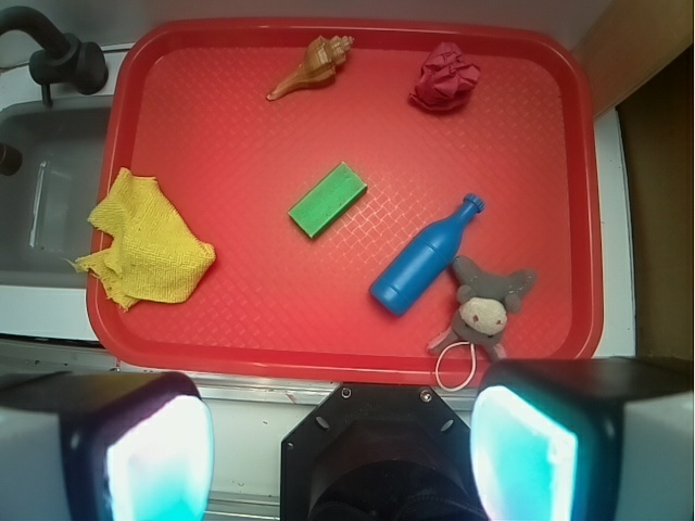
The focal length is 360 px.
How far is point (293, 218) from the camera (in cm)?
28.0
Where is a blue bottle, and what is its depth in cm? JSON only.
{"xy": [430, 252], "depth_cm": 26.3}
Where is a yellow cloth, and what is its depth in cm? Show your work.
Pixel: (155, 261)
Edge pixels: (110, 298), (173, 206)
Size in the image = sqrt((173 - 110)^2 + (298 - 206)^2) = 112 px
Actual size ≈ 8.9 cm
Distance from the camera = focal length * actual size / size in the image = 360 * 8.9 / 112 = 28.6 cm
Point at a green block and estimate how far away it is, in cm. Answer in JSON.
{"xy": [341, 187], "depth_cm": 28.2}
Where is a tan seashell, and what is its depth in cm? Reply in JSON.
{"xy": [324, 54], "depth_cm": 28.7}
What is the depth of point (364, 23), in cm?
29.3
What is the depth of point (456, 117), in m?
0.298
